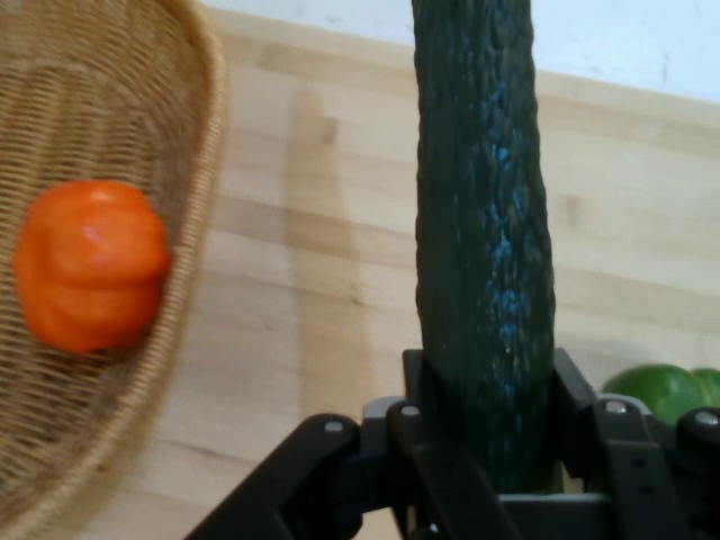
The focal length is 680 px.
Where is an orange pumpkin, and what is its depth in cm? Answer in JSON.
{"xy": [91, 263], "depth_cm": 29.0}
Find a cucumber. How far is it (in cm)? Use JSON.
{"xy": [486, 295], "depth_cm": 15.2}
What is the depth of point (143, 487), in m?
0.33
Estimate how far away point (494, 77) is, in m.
0.16
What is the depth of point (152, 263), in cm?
30.2
